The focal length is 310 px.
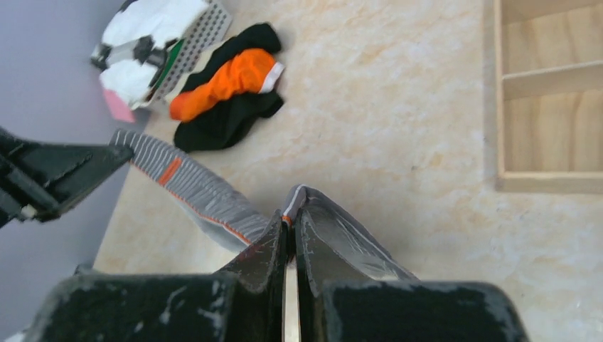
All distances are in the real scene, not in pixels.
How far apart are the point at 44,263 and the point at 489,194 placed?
32.50 inches

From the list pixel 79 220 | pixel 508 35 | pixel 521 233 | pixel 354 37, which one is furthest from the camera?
pixel 79 220

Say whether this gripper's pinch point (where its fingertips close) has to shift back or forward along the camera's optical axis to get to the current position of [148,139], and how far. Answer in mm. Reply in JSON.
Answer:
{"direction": "forward", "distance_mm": 169}

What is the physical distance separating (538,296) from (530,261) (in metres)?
0.03

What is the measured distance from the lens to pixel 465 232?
33.4 centimetres

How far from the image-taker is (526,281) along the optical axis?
0.29m

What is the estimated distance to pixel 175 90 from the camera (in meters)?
0.61

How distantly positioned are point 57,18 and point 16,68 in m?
0.13

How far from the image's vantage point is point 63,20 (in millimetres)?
641

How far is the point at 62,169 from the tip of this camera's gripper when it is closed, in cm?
25.6

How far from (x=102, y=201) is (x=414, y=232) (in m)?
0.71

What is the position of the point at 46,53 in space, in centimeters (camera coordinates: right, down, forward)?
(-52.1, -24.3, 62.0)

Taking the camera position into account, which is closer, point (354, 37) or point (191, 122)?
point (354, 37)

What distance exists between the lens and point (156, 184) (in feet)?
2.14

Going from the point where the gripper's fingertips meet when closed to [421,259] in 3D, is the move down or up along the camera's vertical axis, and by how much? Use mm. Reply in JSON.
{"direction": "down", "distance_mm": 78}

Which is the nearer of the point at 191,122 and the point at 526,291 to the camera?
the point at 526,291

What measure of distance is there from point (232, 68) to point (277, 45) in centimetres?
9.7

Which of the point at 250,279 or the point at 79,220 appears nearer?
the point at 250,279

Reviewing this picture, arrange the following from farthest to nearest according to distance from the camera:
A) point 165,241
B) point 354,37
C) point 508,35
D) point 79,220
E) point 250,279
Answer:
point 79,220 > point 165,241 > point 354,37 > point 508,35 > point 250,279

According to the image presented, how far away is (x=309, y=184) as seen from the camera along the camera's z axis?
0.46 metres

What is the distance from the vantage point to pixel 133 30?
2.090ft

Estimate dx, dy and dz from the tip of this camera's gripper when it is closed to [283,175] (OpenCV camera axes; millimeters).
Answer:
(-25, -16, 338)

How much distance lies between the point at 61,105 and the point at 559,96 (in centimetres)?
85.3

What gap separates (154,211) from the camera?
622mm

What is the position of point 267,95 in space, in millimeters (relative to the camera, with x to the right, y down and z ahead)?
(-61, -136, 537)

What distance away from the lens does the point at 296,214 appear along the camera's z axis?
0.14m

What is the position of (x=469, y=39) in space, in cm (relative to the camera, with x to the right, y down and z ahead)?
(22.5, -17.8, 40.7)
